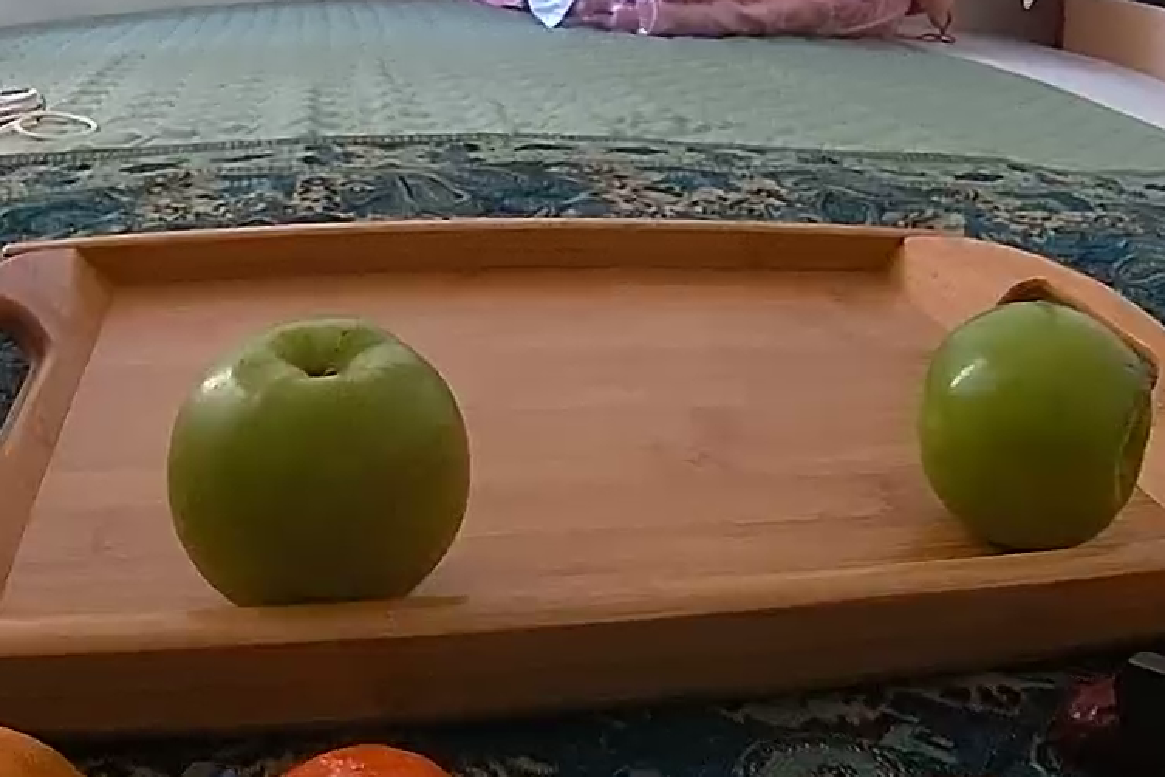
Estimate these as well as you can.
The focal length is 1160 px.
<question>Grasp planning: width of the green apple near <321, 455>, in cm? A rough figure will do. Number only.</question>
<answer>6</answer>
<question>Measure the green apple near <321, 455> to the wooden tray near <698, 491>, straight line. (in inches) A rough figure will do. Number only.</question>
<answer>5</answer>
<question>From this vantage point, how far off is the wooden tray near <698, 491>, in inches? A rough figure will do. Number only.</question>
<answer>11</answer>
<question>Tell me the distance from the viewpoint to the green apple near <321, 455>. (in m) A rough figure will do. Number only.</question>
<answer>0.20</answer>
